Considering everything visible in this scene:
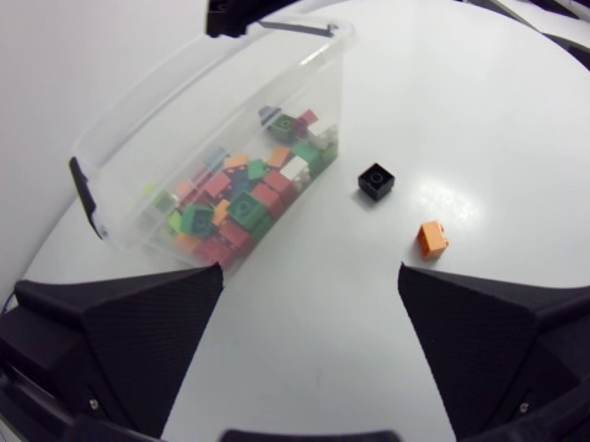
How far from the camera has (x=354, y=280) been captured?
11.19 inches

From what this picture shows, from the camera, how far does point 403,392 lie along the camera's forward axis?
0.719 ft

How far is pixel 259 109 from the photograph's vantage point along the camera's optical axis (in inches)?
7.23

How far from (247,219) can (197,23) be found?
1.624 feet

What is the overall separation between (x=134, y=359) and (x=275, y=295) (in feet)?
0.795

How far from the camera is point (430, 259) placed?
272 mm

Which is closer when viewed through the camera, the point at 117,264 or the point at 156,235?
the point at 156,235

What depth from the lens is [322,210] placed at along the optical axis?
33.1 cm

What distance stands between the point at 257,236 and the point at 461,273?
0.758 ft

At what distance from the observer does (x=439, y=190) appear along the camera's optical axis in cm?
30.8

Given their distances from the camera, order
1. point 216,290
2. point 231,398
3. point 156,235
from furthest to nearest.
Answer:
point 231,398 → point 156,235 → point 216,290

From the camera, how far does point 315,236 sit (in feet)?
1.041

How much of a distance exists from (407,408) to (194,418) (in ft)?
0.739

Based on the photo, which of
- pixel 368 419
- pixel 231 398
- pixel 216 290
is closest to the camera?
pixel 216 290

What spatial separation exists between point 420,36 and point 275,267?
0.583 m

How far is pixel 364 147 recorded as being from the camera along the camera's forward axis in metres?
0.361

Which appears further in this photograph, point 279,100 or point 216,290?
point 279,100

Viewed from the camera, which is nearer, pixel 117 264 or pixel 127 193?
pixel 127 193

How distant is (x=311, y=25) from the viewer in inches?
9.62

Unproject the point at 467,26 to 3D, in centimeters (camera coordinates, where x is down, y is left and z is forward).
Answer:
(-50.0, -44.6, 48.7)

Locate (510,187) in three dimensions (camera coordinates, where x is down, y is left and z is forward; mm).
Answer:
(-39, -283, 284)

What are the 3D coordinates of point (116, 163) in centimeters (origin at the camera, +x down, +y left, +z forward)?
(-6.2, 21.0, 27.3)

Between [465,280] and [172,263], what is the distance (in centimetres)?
34.4
